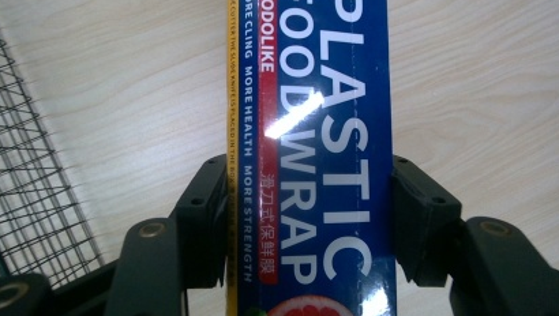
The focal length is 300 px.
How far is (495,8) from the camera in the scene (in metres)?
0.242

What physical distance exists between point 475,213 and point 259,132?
0.234 metres

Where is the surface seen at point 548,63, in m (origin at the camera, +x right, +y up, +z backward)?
(0.226, 0.080, -0.249)

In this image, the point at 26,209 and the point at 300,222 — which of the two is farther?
the point at 26,209

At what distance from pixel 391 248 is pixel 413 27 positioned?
0.210 meters

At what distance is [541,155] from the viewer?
0.817ft

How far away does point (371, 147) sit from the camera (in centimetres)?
8.8

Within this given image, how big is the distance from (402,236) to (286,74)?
5.6cm

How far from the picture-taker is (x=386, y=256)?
0.277 ft

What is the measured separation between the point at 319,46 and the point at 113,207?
0.620 ft

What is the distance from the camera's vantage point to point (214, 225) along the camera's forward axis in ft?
0.243

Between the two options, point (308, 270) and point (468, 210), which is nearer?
point (308, 270)

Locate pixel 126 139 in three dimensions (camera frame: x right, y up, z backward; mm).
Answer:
(-109, 13, -209)

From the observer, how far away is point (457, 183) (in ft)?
0.786

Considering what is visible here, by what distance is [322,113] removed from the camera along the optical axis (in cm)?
8.7

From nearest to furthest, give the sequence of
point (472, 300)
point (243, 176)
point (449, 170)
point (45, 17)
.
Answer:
point (472, 300)
point (243, 176)
point (45, 17)
point (449, 170)

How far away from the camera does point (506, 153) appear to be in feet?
0.803

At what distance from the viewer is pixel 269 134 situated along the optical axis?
84 mm

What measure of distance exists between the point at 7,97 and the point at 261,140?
21.7 centimetres

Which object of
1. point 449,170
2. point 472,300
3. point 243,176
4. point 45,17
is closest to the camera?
point 472,300

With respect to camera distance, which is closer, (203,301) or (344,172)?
(344,172)

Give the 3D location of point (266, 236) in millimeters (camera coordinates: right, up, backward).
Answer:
(-4, -21, -80)

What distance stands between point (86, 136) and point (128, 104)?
37 mm
